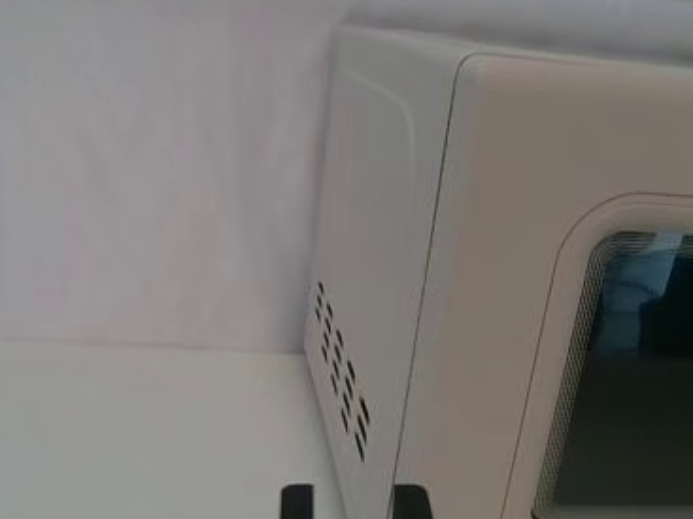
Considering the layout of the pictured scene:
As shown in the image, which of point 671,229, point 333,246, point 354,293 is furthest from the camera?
point 333,246

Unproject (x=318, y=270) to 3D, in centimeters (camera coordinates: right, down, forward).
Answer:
(-2.1, 0.8, 54.0)

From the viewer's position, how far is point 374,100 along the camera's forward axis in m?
0.379

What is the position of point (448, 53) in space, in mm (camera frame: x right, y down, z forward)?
(37, -74, 272)

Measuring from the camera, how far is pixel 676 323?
0.282 metres

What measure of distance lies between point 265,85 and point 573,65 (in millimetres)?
320

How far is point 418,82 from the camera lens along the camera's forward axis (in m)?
0.303

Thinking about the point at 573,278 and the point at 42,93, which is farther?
the point at 42,93

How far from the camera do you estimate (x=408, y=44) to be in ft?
1.065

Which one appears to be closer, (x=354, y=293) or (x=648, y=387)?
(x=648, y=387)

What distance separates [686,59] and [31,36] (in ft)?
1.540

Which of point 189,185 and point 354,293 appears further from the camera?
point 189,185

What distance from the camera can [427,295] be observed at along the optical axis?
27.4 centimetres

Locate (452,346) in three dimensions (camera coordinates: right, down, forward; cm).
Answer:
(3.7, 3.1, 26.8)

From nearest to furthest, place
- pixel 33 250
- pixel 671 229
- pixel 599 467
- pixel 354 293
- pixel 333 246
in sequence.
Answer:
pixel 671 229 → pixel 599 467 → pixel 354 293 → pixel 333 246 → pixel 33 250

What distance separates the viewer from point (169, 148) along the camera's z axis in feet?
1.756

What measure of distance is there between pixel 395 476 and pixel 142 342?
0.333 meters

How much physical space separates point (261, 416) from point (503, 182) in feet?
1.045

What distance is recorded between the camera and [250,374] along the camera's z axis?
0.566 metres

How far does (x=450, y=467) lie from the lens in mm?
284

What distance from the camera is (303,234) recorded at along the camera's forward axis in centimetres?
57.3

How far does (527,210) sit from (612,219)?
3.1cm

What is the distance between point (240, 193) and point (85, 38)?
0.498 ft
